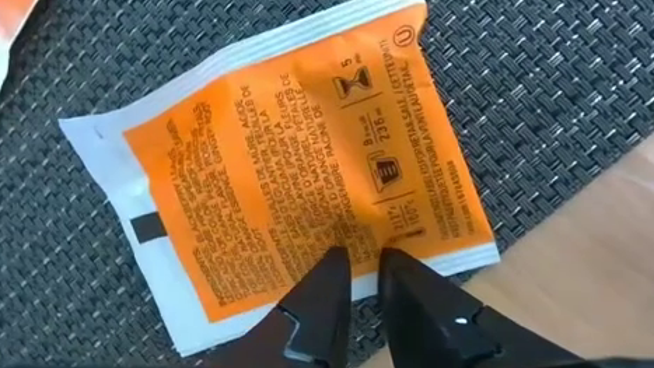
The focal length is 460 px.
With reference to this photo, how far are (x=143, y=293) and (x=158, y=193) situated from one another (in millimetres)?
27

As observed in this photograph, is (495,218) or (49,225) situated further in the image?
(49,225)

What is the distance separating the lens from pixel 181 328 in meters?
0.113

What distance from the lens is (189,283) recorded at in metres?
0.111

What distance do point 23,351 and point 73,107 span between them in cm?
6.9

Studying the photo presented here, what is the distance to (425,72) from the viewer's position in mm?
99

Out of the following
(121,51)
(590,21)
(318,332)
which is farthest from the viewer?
(121,51)

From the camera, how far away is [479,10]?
100 mm

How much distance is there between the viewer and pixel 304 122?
0.102 meters

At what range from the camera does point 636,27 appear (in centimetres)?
9.4

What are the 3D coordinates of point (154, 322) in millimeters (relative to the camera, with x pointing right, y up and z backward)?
(-44, -35, -116)

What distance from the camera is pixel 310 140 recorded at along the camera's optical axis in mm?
102

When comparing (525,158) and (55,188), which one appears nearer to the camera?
(525,158)

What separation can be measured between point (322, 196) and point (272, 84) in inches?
1.08

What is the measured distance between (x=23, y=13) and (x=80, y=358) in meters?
0.093

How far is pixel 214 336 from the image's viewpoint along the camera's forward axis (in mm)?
111

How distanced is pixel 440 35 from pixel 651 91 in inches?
1.78

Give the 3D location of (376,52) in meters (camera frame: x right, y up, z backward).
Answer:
(0.011, 0.028, -0.098)

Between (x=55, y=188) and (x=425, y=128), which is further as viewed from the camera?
(x=55, y=188)

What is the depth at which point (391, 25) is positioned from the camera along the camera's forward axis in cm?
9.9

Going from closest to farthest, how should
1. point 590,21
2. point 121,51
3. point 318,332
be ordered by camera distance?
point 318,332 → point 590,21 → point 121,51

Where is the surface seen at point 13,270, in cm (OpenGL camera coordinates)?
(-8.6, -2.4, -12.4)
